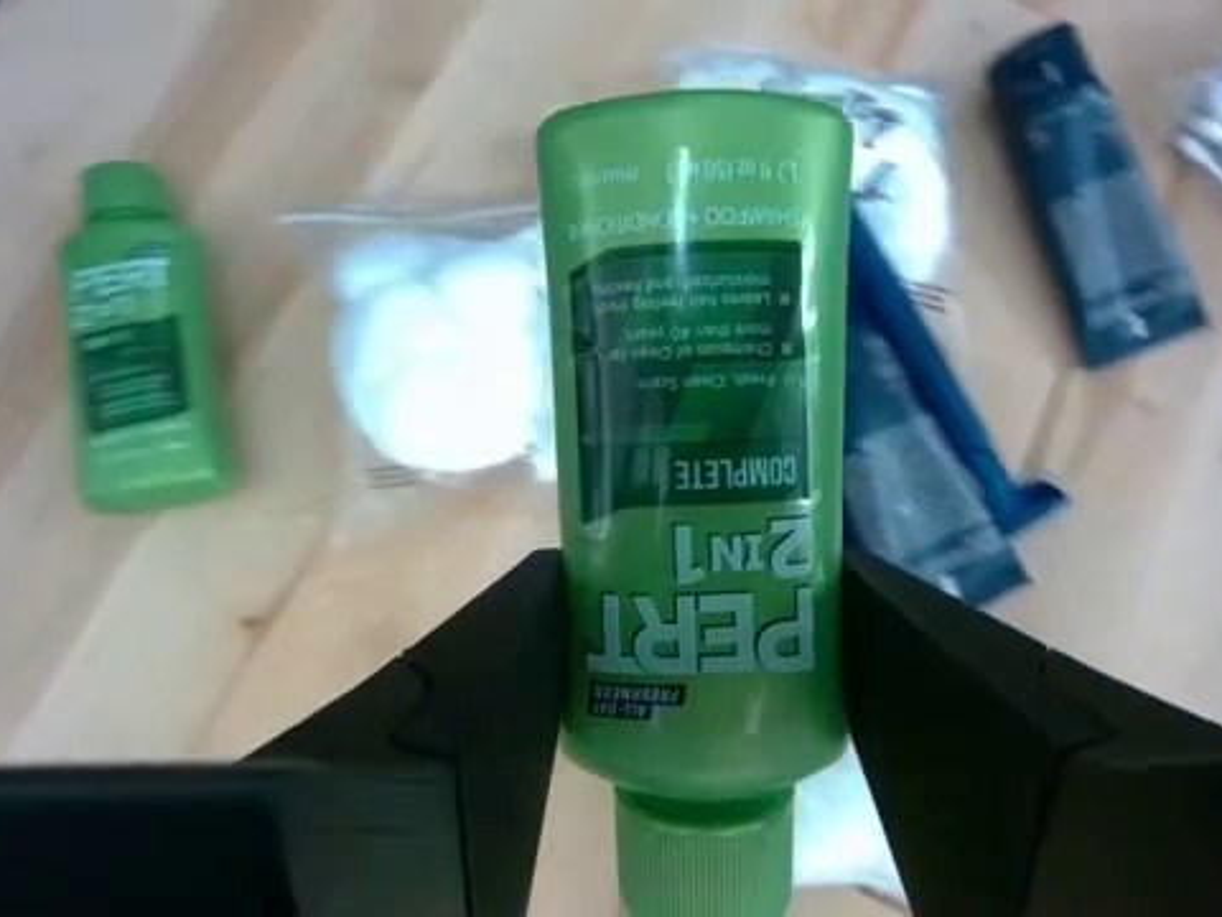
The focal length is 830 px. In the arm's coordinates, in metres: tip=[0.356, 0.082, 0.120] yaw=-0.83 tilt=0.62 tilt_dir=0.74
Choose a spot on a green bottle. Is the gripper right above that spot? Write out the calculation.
Green bottle: pixel (698, 436)
Going straight down, the gripper lands at: (714, 595)
Offset right in the image ≈ -0.003 m
Offset up in the image ≈ 0.014 m
Image right, in the arm's axes = (cos(yaw), sin(yaw)) = (cos(-0.83), sin(-0.83)) = (0.675, -0.738)
Image up, in the arm's axes = (-sin(yaw), cos(yaw)) = (0.738, 0.675)
Move = offset right × image right + offset up × image up = -0.003 × (0.675, -0.738) + 0.014 × (0.738, 0.675) = (0.008, 0.012) m
New position = tip + move = (0.356, 0.082) + (0.008, 0.012) = (0.364, 0.094) m
Distance to move = √(0.008² + 0.012²) = 0.014 m
Lined up (within 0.02 m)? 0.014 < 0.02, so yes
